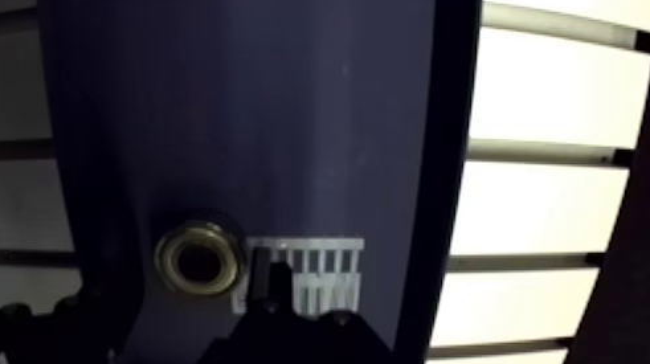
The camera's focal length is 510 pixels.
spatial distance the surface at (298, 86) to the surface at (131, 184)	6.8 centimeters
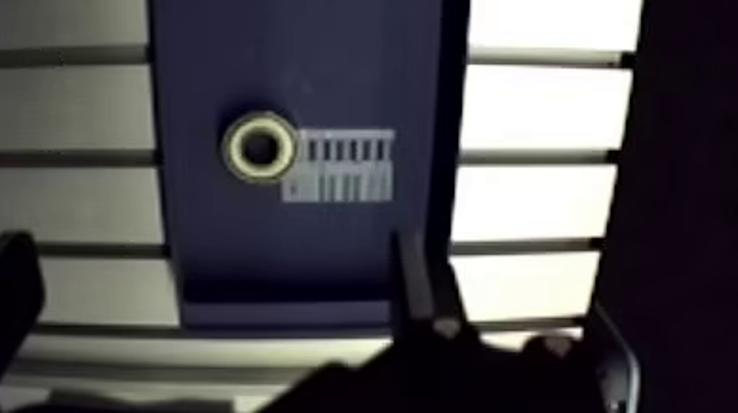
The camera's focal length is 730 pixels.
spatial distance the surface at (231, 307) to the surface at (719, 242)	148.5 centimeters
